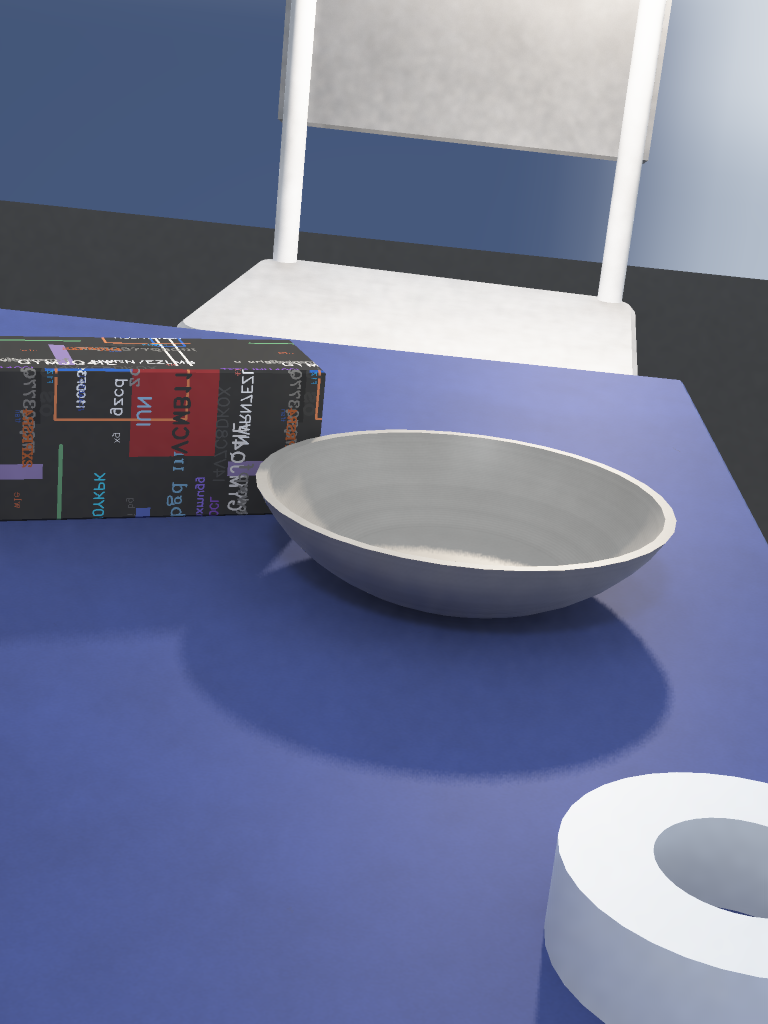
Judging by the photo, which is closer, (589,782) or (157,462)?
(589,782)

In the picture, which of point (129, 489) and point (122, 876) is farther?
point (129, 489)

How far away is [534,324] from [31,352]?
1210mm

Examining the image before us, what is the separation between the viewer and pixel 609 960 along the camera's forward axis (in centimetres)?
25.5

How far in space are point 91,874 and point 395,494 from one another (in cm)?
20.8

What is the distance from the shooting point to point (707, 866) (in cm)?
29.1

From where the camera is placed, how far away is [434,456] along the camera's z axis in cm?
48.0

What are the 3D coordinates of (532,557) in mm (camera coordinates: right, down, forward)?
(43, 13, 450)

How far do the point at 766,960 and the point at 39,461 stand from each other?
0.268 metres

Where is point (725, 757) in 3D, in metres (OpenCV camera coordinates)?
(0.077, 0.055, 0.352)

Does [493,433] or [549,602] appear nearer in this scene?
[549,602]

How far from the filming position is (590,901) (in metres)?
0.258

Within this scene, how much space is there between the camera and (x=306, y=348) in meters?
0.679

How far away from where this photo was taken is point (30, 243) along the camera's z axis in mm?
4186

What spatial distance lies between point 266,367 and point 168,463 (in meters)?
0.040

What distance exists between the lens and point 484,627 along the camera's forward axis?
1.342 ft

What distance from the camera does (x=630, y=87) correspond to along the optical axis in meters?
1.702
